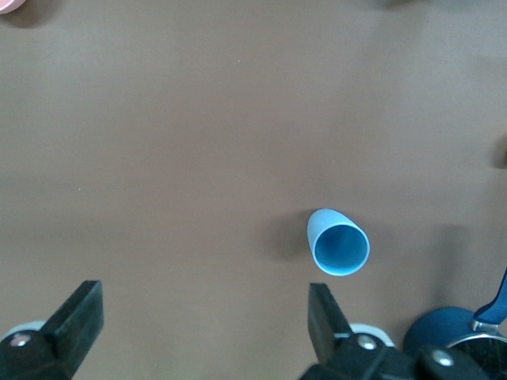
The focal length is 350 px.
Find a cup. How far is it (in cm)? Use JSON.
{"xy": [339, 243], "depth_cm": 55.4}
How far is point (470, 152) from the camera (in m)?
0.558
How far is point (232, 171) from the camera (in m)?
0.576
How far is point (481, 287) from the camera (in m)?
0.599
